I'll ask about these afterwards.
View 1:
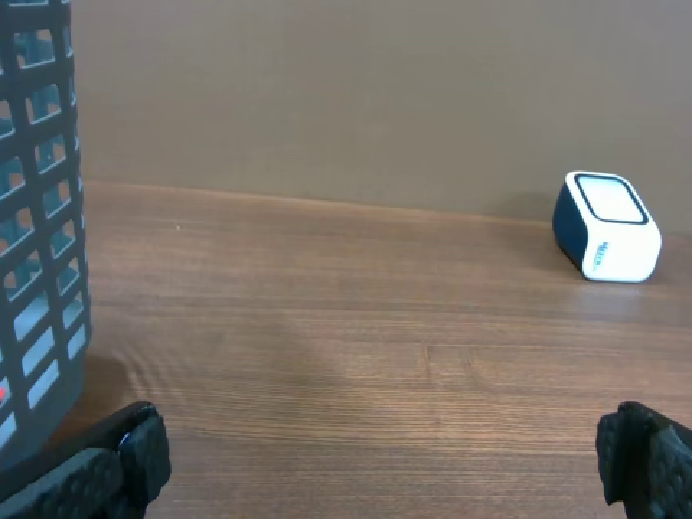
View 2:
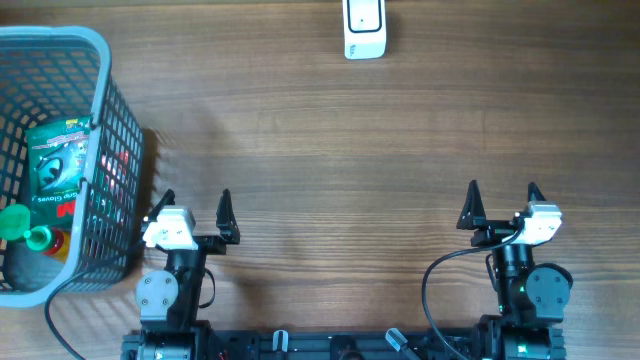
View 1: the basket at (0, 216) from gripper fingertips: 193 mm
